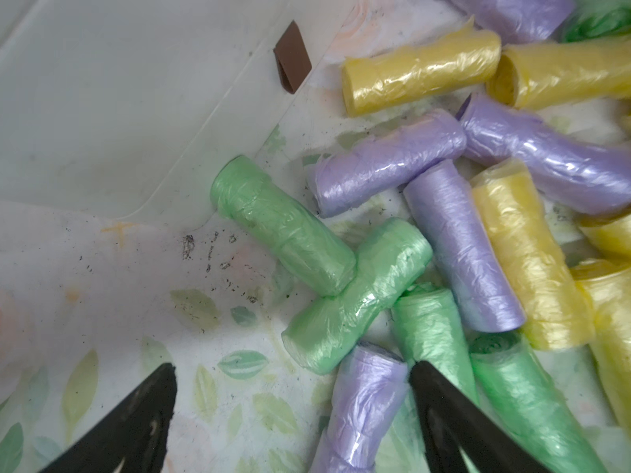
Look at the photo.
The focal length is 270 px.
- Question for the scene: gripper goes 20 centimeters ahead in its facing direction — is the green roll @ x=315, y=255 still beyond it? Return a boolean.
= False
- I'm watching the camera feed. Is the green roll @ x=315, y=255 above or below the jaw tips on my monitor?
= Above
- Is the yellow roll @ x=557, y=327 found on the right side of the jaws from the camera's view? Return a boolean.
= True
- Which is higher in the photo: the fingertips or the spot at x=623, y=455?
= The fingertips
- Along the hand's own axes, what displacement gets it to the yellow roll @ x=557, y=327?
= Right by 15.5 centimeters, down by 3.4 centimeters, forward by 5.5 centimeters
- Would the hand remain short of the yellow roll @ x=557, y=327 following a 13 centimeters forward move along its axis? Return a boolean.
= False
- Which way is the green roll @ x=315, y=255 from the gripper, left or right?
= right
